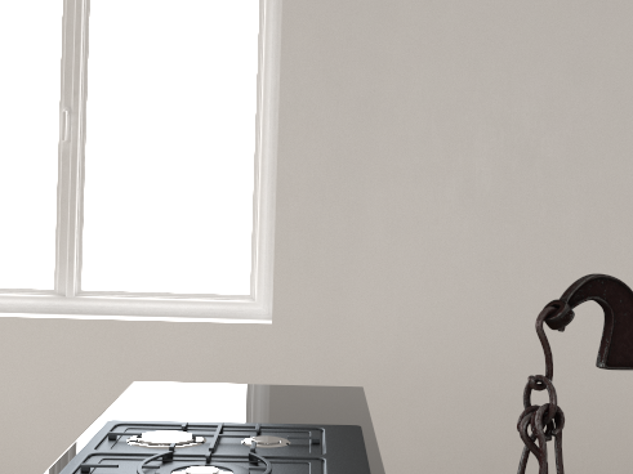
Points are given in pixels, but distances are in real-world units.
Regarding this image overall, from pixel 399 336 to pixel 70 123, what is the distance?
1.69 m

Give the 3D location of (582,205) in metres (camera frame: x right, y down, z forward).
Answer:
(1.14, -0.14, 4.84)

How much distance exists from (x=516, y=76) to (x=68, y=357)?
2.23 metres

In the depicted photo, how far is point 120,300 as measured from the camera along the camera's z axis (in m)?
5.01

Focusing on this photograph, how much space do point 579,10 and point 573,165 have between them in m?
0.66

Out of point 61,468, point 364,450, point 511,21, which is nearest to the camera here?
point 61,468

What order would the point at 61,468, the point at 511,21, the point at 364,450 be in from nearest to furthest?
the point at 61,468, the point at 364,450, the point at 511,21

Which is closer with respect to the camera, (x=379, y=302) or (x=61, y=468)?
(x=61, y=468)

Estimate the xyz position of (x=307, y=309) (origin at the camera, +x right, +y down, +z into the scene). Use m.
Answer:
(-0.04, 0.31, 4.85)

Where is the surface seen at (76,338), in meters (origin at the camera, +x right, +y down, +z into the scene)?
(-1.00, 0.42, 4.86)

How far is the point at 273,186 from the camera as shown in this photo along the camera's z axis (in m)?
5.02

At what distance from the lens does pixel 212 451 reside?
2.10m

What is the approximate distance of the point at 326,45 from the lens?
4819 millimetres

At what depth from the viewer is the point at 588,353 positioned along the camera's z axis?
4.86 m

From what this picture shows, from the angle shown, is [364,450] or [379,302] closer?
[364,450]

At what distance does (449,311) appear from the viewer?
485 centimetres

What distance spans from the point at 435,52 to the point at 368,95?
1.12 ft

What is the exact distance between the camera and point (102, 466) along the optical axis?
195cm

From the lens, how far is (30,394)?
4.87 m

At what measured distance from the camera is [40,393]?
192 inches

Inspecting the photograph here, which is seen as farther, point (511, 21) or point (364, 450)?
point (511, 21)

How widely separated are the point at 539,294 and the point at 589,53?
1058 millimetres

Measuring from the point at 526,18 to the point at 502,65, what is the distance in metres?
0.22
